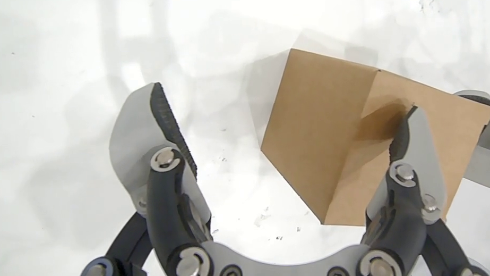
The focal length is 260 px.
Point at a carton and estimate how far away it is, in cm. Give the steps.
Pixel: (312, 133)
Endpoints: (343, 225), (393, 73)
Apparent size = √((393 - 343)² + (225 - 73)²) = 160 px
Real size ≈ 8.2 cm
Distance from the camera = focal length × real size / apparent size = 260 × 8.2 / 160 = 13.3 cm
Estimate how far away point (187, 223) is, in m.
0.074
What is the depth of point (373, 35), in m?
0.210
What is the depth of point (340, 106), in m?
0.127
